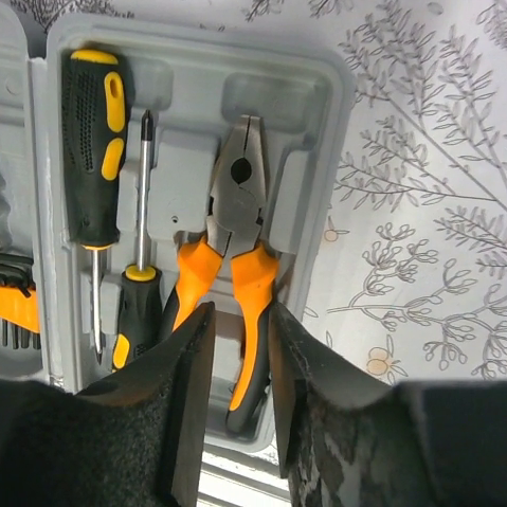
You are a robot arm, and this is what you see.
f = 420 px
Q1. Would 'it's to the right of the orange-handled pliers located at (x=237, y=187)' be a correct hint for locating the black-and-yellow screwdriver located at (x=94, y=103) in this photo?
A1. no

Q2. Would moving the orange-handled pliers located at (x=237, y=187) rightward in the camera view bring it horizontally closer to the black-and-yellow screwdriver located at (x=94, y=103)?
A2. no

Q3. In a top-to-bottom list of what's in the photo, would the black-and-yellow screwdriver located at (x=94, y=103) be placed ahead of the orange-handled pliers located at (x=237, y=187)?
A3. yes

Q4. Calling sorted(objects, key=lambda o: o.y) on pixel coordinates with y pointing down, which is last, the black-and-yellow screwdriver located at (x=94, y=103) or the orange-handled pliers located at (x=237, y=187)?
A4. the orange-handled pliers

